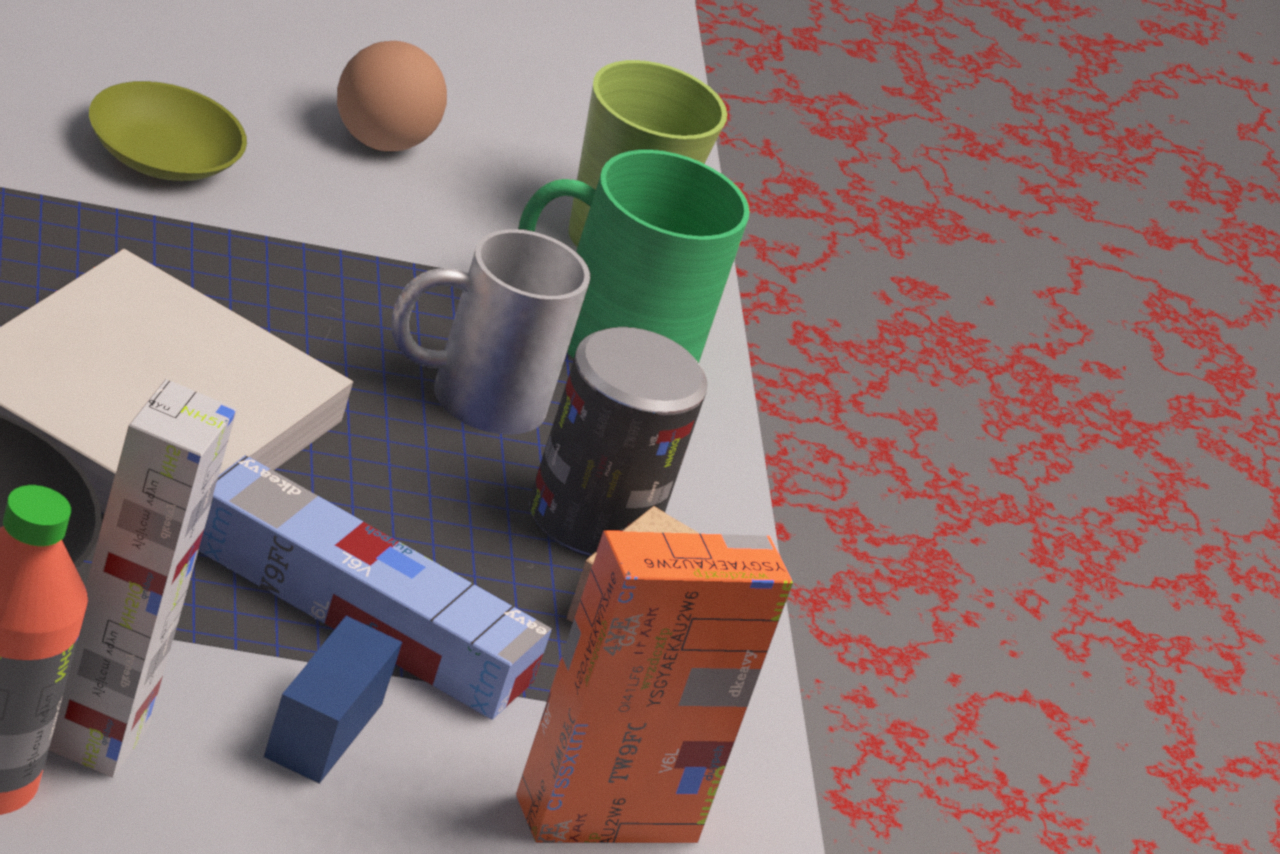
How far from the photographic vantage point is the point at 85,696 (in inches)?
96.01

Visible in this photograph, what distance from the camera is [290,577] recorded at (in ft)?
8.540

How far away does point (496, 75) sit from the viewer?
3.106 meters

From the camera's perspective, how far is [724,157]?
4593 millimetres

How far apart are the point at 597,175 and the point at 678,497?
0.794ft

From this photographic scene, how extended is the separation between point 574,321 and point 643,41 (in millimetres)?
462

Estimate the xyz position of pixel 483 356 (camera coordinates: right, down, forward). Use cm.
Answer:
(-8.7, -3.9, 276.3)

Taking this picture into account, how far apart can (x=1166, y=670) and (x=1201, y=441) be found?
361 millimetres

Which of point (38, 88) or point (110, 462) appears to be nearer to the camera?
point (110, 462)

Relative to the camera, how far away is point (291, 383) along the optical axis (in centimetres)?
272.3

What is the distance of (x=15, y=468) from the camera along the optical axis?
2606 millimetres

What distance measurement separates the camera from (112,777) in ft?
8.066

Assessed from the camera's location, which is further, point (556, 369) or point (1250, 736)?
point (1250, 736)

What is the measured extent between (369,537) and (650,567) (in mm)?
241

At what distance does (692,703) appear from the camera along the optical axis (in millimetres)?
2478

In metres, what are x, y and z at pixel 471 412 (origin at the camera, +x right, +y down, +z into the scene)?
(-0.095, -0.008, 2.783)

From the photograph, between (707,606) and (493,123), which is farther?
(493,123)

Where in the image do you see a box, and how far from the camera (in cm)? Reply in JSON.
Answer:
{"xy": [145, 340], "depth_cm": 271.9}
